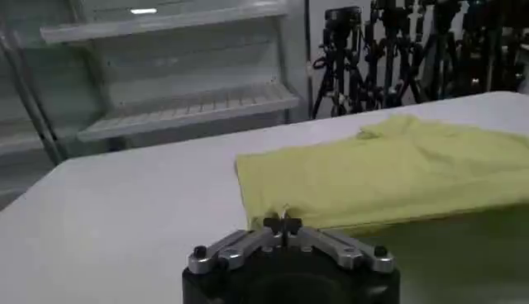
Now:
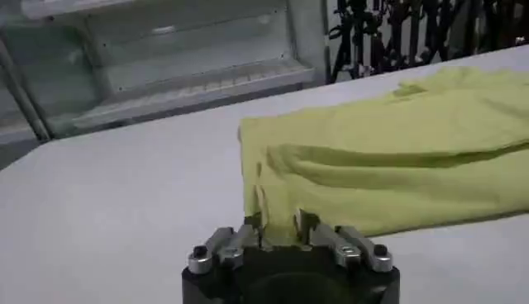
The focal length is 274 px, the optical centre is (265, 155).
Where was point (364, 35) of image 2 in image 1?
[345, 69]
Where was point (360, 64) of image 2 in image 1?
[341, 94]
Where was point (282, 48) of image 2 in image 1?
[272, 74]
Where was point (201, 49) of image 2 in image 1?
[198, 71]
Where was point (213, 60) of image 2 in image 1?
[209, 82]
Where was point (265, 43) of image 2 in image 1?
[257, 68]
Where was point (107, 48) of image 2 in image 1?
[111, 66]
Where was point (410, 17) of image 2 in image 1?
[385, 55]
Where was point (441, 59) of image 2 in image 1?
[412, 92]
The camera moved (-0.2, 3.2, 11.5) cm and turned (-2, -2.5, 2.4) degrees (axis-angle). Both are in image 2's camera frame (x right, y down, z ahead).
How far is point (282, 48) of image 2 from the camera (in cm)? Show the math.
In image 1: (272, 74)
Lens distortion: small
With the camera's turn undone = (272, 74) rotated by (2, 2.5, -2.4) degrees = (280, 63)
Disparity in y = 63 − 48 = 15 px
Pixels from centre = 63 − 155 = -92 px
Depth = (focal length × move down − pixels from centre × move ahead) ÷ disparity = (274 × 3.2 − (-92) × 11.5) ÷ 15 = (876.8 − (-1058)) ÷ 15 = 1934.8 ÷ 15 = 129.0 cm
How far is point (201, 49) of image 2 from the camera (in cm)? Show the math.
In image 1: (198, 71)
Lens distortion: small
With the camera's turn undone = (198, 71) rotated by (2, 2.5, -2.4) degrees = (206, 64)
Disparity in y = 64 − 49 = 15 px
Pixels from centre = 64 − 155 = -91 px
Depth = (focal length × move down − pixels from centre × move ahead) ÷ disparity = (274 × 3.2 − (-91) × 11.5) ÷ 15 = (876.8 − (-1046.5)) ÷ 15 = 1923.3 ÷ 15 = 128.2 cm
